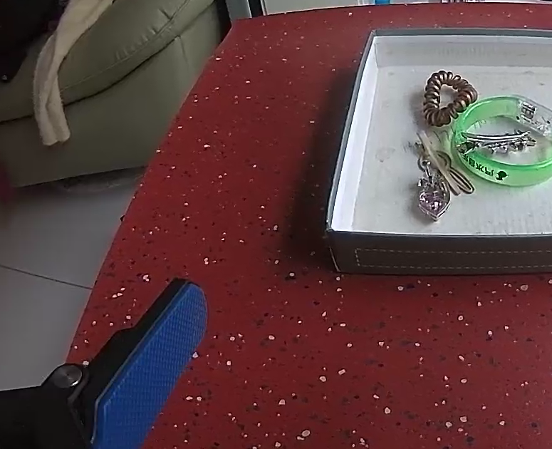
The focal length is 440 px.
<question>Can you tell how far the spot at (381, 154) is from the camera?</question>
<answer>0.28 m</answer>
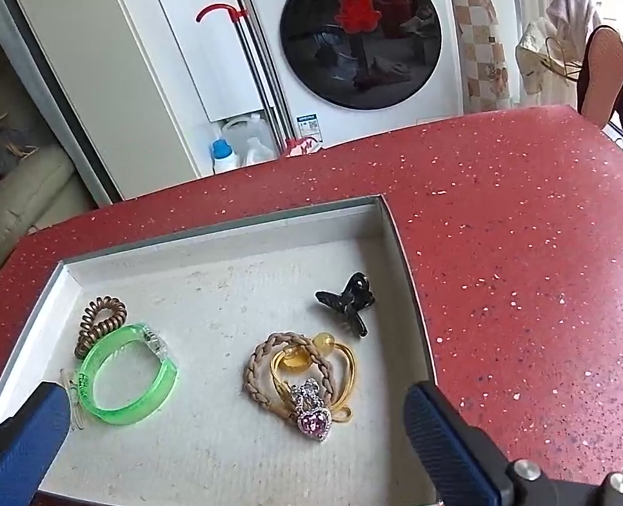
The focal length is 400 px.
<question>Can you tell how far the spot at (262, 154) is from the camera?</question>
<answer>1.25 m</answer>
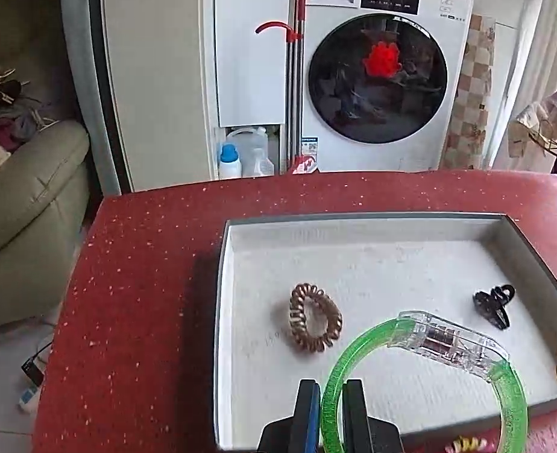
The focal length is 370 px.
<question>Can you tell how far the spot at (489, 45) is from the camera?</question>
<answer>1.15 m</answer>
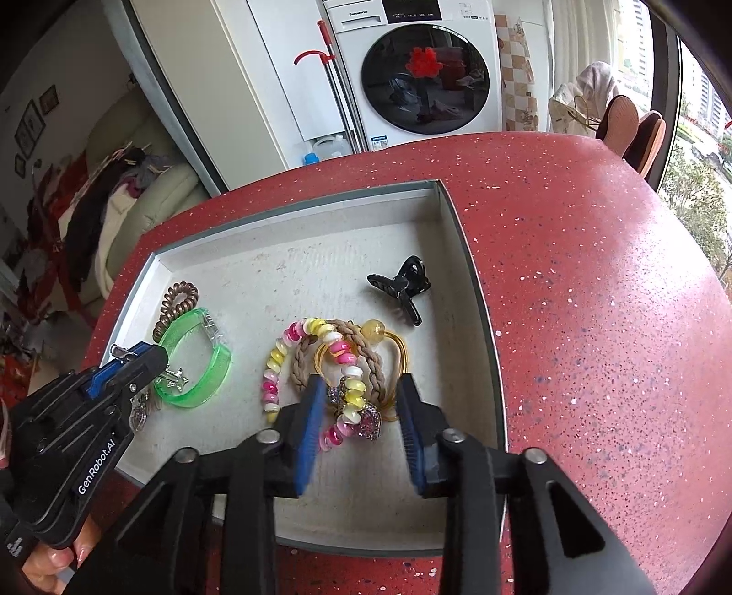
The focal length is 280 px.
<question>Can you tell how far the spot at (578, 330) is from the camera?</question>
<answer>0.13 m</answer>
